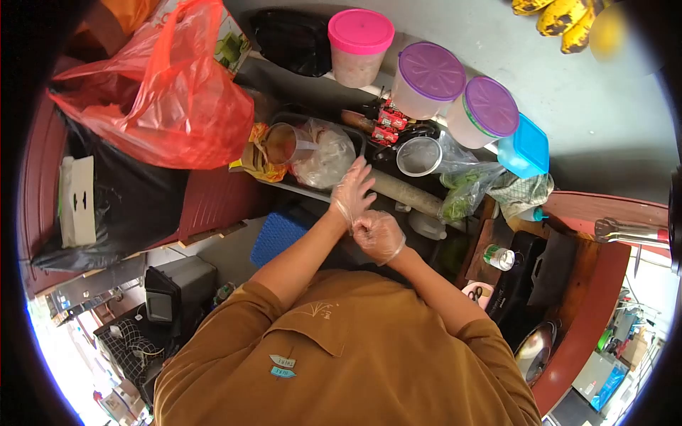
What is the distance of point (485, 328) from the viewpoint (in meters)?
0.306

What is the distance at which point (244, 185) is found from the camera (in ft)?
2.817

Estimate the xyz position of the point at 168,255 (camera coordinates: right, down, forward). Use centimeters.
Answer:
(-165.6, 32.3, 142.9)

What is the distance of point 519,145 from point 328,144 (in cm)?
61.0

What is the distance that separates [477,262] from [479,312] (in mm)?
412

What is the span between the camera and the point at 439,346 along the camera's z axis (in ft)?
0.760

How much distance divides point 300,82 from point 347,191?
26.32 inches

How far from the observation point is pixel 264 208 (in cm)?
111.9

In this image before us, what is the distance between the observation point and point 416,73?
334 millimetres

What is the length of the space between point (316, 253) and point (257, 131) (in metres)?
0.490

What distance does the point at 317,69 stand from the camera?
1.358 feet

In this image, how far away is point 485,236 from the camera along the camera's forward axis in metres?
0.675

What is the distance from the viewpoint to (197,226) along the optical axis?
0.603 metres

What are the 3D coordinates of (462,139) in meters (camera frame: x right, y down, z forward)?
(0.275, -0.201, 0.470)

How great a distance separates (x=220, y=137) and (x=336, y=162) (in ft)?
1.821

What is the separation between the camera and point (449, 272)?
125.1 centimetres

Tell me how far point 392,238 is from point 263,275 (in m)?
0.259

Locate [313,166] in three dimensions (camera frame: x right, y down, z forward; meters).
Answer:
(-0.139, -0.192, 0.758)
